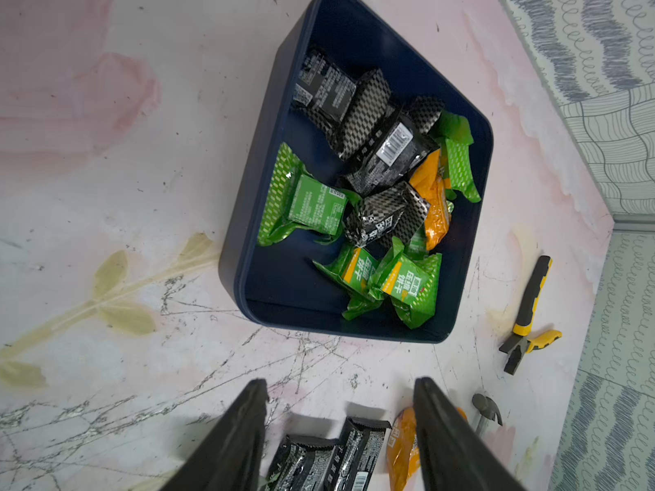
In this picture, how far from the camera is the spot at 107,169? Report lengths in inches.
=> About 6.2 in.
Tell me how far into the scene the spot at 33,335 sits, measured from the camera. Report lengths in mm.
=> About 151 mm.
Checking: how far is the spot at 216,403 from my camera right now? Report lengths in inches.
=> About 7.9 in.
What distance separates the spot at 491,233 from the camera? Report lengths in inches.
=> About 13.7 in.
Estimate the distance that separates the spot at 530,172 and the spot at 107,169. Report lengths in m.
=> About 0.478 m.
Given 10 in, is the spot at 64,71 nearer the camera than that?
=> Yes.
